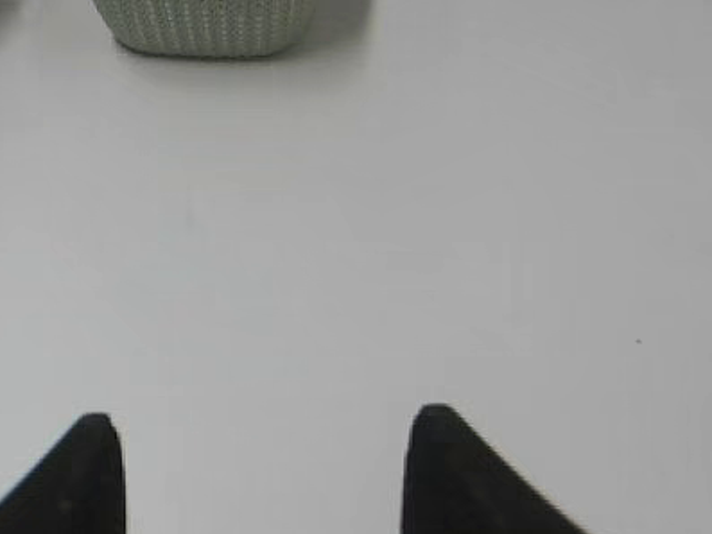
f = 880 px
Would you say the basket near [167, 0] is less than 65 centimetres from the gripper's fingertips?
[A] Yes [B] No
A
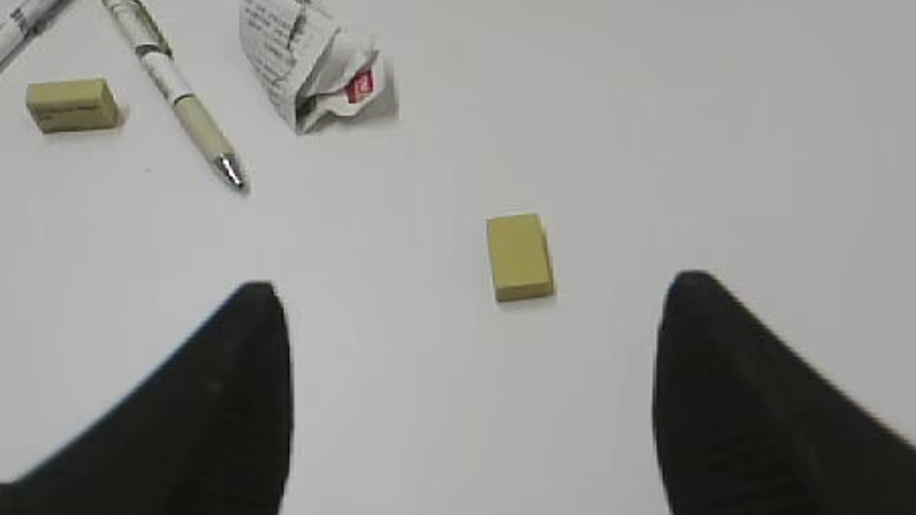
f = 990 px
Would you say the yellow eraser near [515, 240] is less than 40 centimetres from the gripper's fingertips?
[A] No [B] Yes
B
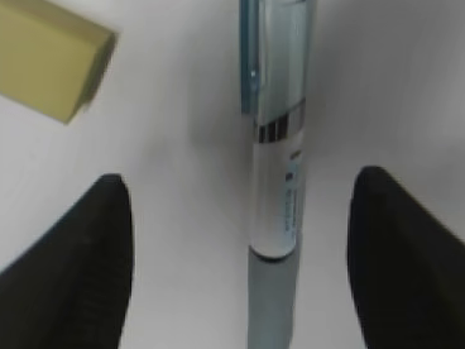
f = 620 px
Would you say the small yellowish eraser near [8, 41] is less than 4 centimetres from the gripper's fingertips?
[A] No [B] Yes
A
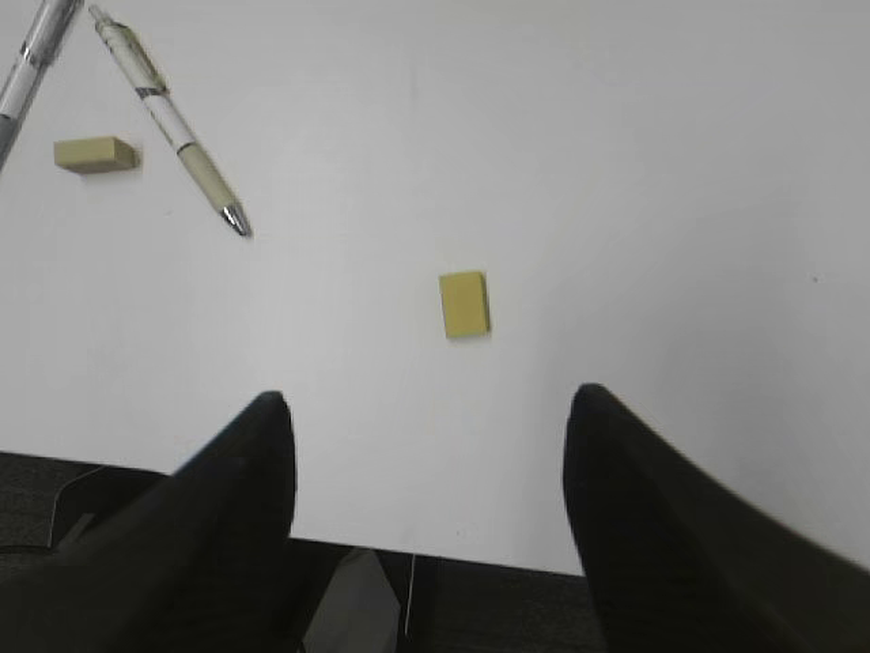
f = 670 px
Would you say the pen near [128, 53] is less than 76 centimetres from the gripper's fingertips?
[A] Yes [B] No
A
